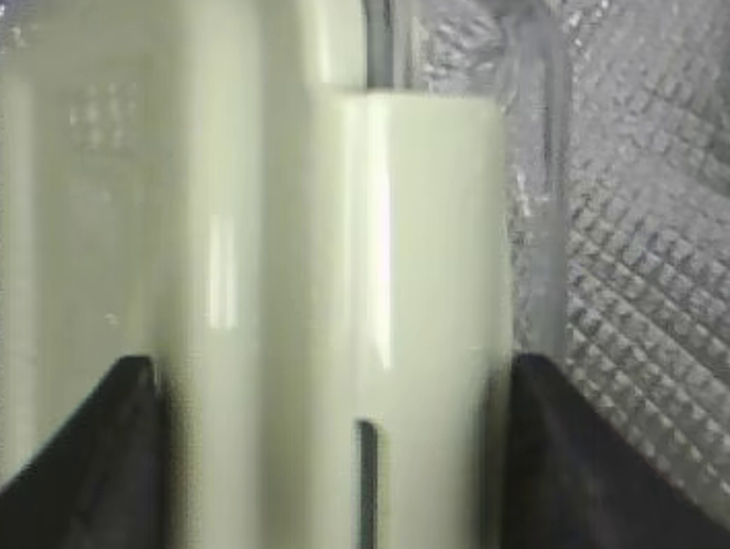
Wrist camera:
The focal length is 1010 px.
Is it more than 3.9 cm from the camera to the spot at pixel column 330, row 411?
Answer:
yep
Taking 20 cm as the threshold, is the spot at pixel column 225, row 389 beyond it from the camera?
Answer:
nope
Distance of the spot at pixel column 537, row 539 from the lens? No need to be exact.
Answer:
10 cm
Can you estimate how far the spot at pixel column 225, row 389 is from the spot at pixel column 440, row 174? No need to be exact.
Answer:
3 cm
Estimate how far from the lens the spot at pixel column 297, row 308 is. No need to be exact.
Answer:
10 cm
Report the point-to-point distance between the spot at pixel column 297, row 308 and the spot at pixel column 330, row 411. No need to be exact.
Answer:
1 cm
